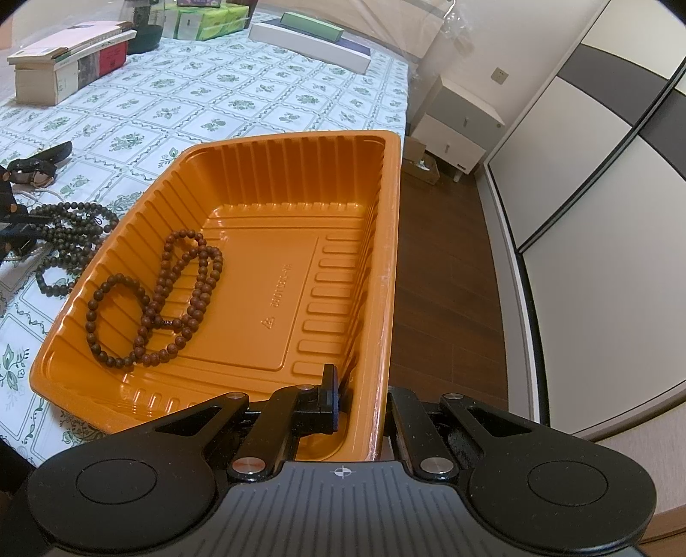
<question>For the log: distance between the floral tablecloth at pixel (266, 92) and the point at (281, 421)? Report lengths in centimetres. Leave out the unit.</question>
<answer>62.0</answer>
<question>Give me the depth of the floral tablecloth at pixel (266, 92). Report lengths in centimetres. Leave out the unit.</question>
<answer>51.1</answer>
<question>is the point at (281, 421) further away than 10cm from cam</question>
<answer>no</answer>
<question>Estimate the distance that separates the point at (508, 331) and the point at (419, 314). Report lengths in centimetres. Leave out the unit.</question>
<answer>42.7</answer>
<question>How far off is the point at (430, 82) from whoever took this picture? Report lengths in centimetres. Leave out the unit.</question>
<answer>153.7</answer>
<question>Which sits closer to the camera, the point at (470, 363) or the point at (310, 369), in this frame?</question>
<answer>point at (310, 369)</answer>
<question>Depth to the point at (508, 331), please. Report lengths in centimetres. Leave out the unit.</question>
<answer>118.1</answer>
<question>In the actual world, the point at (310, 369) is how far from the point at (470, 363)? Report lengths in centimetres. Leave out the unit.</question>
<answer>100.4</answer>
